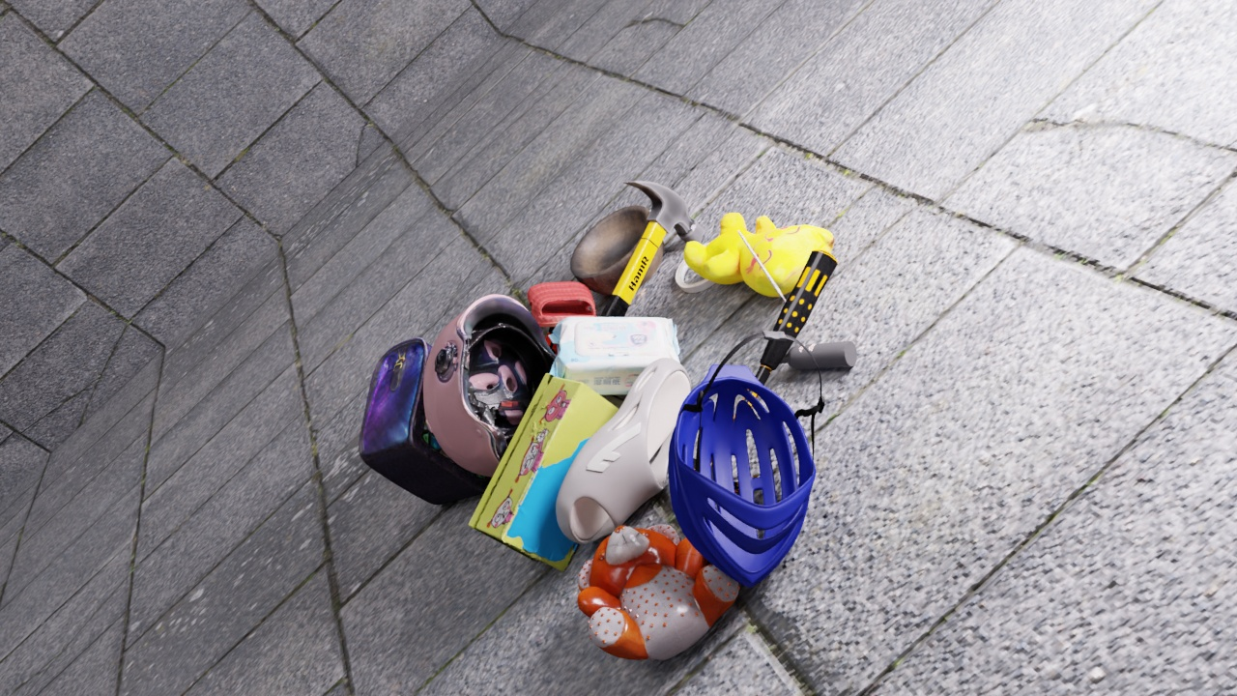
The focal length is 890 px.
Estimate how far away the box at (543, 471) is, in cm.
112.6
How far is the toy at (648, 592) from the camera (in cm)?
95.2
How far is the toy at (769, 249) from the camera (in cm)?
121.0
